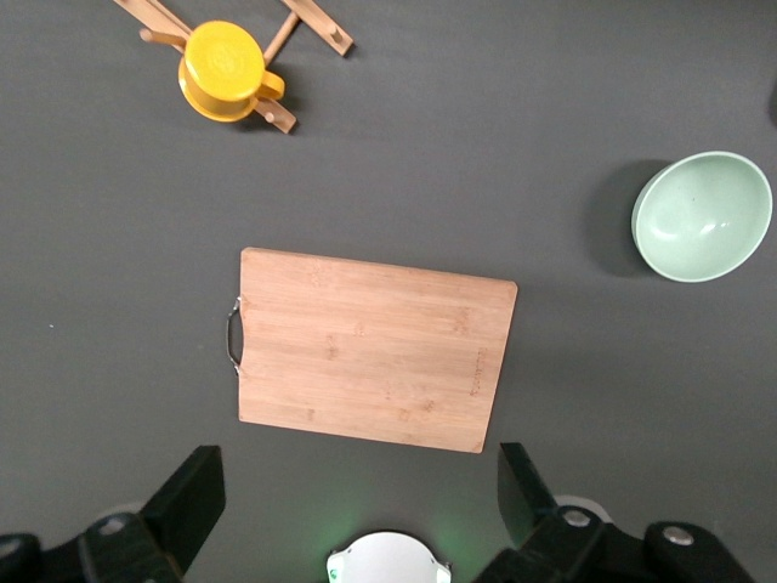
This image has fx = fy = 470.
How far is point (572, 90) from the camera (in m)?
0.499
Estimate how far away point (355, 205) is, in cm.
54.8
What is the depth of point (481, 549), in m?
0.693
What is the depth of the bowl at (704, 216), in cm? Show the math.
Real span ≈ 12.9 cm
Opposite edges: (676, 162), (730, 271)
Span in the image = √((730 - 676)² + (271 - 162)²) = 122 px
Distance from the camera = focal length × real span / span in the image = 470 × 12.9 / 122 = 49.7 cm
